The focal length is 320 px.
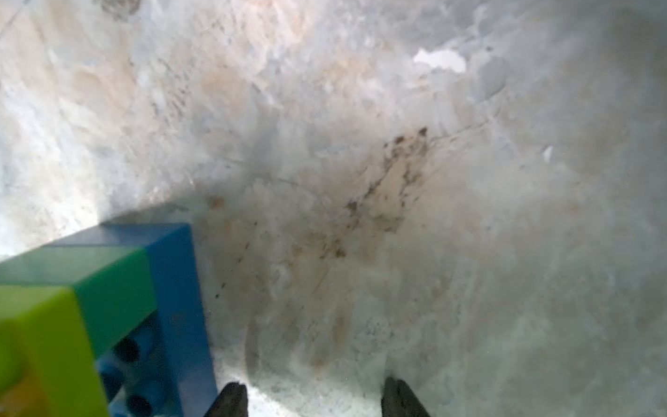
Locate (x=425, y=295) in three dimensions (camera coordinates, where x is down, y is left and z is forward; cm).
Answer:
(2.2, -2.4, 8.8)

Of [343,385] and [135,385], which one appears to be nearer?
[135,385]

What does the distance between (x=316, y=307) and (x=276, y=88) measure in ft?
0.185

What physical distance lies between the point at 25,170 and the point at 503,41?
13.1 cm

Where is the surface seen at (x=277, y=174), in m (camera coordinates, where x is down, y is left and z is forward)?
(-0.008, 0.015, 0.083)

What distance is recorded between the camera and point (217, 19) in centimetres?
7.5

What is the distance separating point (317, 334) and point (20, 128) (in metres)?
0.102

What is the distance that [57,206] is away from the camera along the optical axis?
3.48 inches

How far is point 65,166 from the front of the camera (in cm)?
8.5

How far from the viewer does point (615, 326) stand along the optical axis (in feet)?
0.281

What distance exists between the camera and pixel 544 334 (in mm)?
88

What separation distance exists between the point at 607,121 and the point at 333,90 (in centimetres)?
6.1

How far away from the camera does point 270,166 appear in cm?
8.2

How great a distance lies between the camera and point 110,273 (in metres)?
0.060

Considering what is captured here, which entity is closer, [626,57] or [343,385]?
[626,57]

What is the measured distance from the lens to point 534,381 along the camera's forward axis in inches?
3.56

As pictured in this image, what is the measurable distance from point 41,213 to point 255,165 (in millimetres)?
70

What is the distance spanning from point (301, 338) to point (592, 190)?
81 millimetres

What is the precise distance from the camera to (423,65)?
2.96 inches

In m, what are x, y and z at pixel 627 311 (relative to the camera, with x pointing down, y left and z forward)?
(0.024, -0.072, 0.085)
